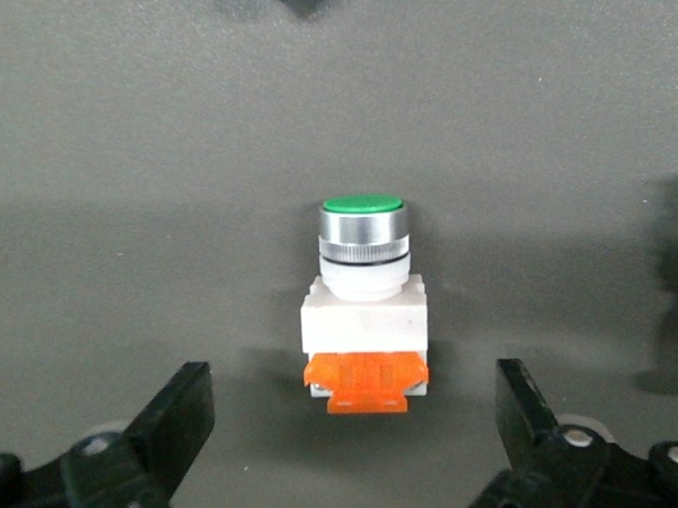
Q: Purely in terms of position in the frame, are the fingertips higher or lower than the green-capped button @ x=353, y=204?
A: lower
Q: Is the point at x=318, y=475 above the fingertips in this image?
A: no
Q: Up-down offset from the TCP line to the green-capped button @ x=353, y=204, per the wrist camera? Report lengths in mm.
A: up 64 millimeters
